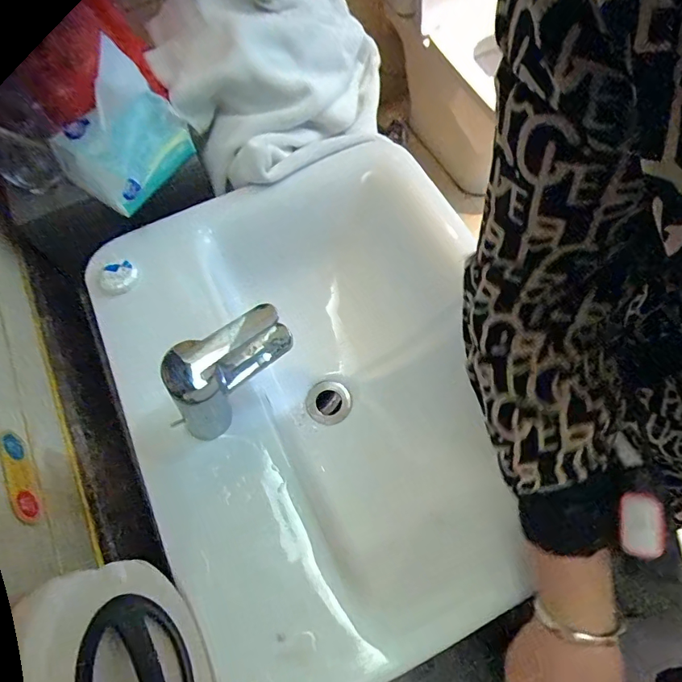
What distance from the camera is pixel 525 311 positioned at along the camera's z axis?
0.30 meters

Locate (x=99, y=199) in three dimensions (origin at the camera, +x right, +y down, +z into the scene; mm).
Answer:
(-286, -168, 543)

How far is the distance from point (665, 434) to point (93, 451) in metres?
0.54

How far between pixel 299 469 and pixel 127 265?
311 mm

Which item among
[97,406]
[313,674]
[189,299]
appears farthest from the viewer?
[189,299]

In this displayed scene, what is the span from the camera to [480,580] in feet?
1.37

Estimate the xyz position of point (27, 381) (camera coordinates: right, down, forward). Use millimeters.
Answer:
(-308, 40, 449)

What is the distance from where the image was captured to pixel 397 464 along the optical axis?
0.55m

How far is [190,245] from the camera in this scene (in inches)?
21.92

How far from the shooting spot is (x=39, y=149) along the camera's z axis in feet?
1.62

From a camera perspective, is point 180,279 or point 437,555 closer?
point 437,555

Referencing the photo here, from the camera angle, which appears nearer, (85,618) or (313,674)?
(85,618)

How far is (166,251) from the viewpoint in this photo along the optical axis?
1.804 ft

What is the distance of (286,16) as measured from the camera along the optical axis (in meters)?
0.56

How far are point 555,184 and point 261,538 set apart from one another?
0.37 m

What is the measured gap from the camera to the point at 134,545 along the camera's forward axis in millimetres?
445

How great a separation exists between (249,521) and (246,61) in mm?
493

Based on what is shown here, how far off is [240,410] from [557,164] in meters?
0.35

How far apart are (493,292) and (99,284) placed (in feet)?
1.41

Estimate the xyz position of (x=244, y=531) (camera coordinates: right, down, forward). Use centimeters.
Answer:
(-8.9, 17.7, 42.5)

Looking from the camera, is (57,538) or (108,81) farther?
(108,81)

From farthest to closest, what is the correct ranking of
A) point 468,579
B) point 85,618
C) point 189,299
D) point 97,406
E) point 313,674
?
point 189,299 > point 97,406 > point 468,579 > point 313,674 > point 85,618

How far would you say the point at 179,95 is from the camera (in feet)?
1.79
